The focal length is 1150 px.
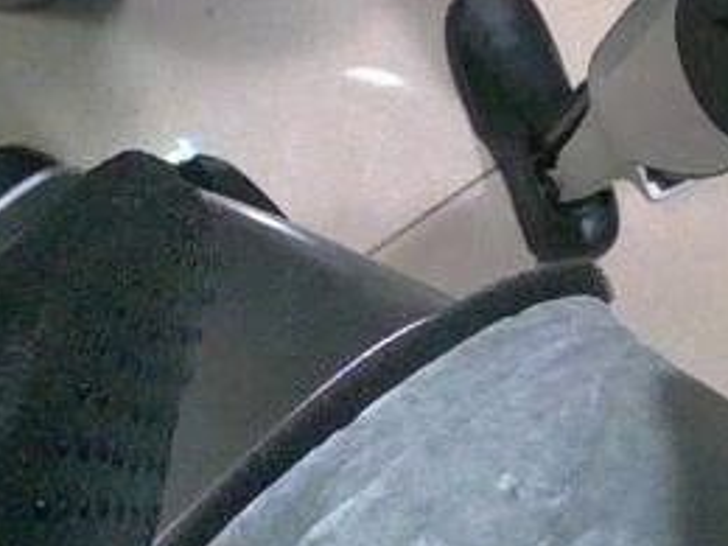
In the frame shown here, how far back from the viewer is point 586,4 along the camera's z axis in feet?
2.30

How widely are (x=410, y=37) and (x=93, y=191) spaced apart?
1.949 feet

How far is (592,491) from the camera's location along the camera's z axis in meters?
0.12

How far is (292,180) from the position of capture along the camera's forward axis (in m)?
0.66

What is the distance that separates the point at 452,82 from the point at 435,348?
1.844 ft

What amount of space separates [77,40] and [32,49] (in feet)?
0.08

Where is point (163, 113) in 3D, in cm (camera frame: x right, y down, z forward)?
(-10.9, -8.9, 63.7)

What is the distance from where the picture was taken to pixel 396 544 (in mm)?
116

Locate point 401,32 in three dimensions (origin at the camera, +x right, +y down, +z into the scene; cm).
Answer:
(2.3, -14.4, 67.1)

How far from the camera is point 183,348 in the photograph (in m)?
0.10

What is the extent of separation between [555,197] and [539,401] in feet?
1.84

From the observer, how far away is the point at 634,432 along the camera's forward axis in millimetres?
123

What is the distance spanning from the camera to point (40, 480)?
7.1cm

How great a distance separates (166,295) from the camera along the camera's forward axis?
9.3 centimetres

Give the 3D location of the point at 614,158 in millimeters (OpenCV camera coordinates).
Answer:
(137, -62, 607)

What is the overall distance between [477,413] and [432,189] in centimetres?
56.3

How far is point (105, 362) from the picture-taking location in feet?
0.26
